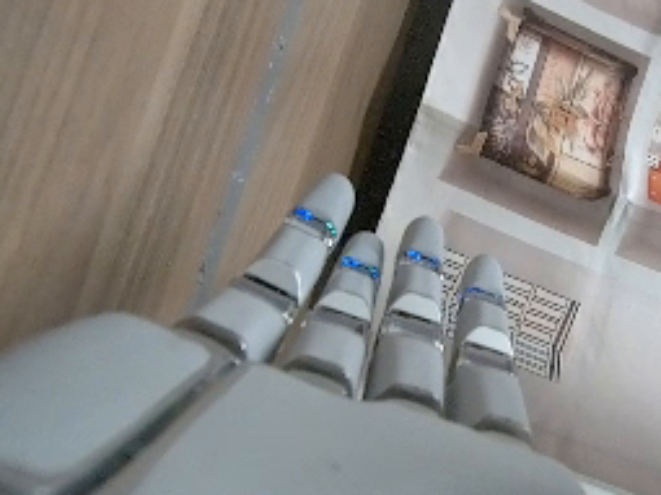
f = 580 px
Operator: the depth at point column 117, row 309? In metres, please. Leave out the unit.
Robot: 0.247
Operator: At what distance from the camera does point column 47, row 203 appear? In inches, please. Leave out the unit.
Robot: 7.7
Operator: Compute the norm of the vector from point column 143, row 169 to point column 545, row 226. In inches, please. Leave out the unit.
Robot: 12.9
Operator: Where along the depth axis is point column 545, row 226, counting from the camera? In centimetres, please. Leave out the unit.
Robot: 45.6
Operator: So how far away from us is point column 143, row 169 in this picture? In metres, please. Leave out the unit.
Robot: 0.232
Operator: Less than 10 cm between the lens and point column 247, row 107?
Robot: No
